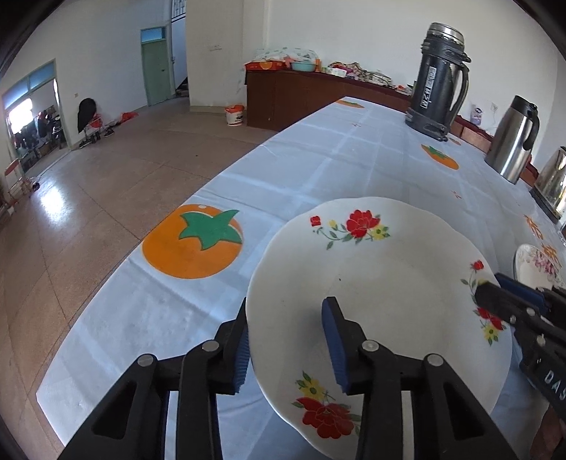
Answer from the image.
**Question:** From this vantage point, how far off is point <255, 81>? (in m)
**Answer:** 2.130

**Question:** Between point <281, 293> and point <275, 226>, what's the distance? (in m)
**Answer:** 0.075

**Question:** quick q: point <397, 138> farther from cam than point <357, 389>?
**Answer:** Yes.

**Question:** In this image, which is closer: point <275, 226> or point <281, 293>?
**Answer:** point <281, 293>

